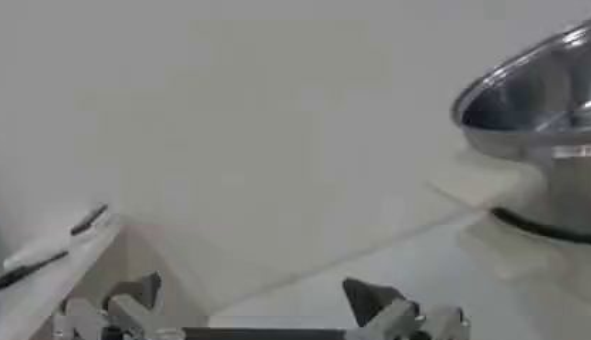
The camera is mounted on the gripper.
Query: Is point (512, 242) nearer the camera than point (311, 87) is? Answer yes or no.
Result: Yes.
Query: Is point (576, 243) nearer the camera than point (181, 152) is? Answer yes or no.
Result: Yes.
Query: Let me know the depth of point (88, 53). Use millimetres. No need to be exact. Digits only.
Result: 647
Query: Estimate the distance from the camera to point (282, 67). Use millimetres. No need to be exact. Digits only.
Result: 652
